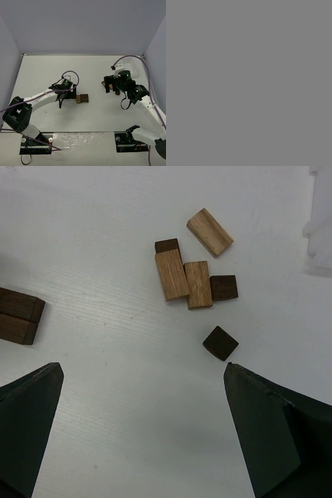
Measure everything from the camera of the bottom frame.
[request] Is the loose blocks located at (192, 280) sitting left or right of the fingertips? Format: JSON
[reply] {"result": "right"}
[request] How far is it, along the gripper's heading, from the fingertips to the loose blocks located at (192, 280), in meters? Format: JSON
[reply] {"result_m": 0.194}
